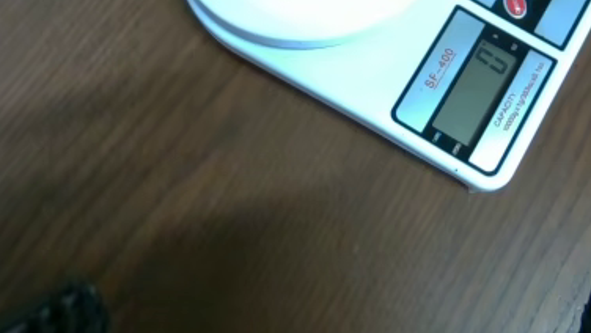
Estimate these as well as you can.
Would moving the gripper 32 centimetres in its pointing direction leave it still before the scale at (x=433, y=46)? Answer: no
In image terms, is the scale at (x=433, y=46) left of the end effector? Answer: no
